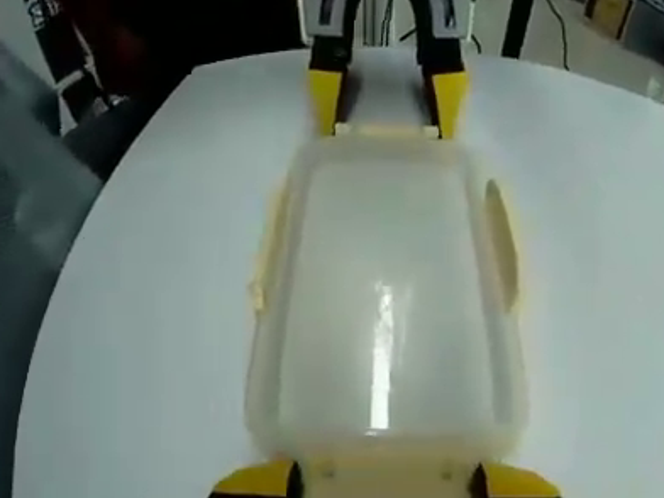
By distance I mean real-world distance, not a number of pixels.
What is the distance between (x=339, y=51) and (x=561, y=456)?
23.9cm

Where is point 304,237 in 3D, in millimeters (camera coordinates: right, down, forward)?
(-14, -6, 181)

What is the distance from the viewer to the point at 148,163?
245mm

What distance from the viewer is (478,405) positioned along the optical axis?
0.120 meters

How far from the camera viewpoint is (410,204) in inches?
7.42

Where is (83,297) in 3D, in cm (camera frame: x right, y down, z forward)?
(-15.3, 2.3, 17.8)

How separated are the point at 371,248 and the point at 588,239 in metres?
0.127

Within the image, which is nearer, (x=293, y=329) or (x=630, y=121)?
(x=293, y=329)

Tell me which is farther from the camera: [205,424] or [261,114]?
[261,114]

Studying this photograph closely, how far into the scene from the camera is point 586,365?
125 millimetres

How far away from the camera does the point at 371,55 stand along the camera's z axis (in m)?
0.318

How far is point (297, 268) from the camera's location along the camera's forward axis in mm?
171

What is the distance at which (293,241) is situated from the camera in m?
0.180

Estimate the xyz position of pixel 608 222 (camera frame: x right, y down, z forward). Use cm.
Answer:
(17.1, -2.2, 17.3)

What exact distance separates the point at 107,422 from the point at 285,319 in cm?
10.6

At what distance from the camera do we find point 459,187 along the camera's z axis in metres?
0.194

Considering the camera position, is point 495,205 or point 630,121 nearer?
point 495,205

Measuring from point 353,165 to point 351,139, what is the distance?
0.018m

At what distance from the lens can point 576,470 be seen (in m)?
0.099

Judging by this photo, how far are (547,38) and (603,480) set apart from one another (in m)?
3.607

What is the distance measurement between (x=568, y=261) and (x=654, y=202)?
123 mm

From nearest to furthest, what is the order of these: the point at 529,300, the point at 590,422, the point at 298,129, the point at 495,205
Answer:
the point at 590,422, the point at 529,300, the point at 495,205, the point at 298,129

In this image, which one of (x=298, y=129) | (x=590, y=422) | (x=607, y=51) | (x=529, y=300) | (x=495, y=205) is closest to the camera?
(x=590, y=422)
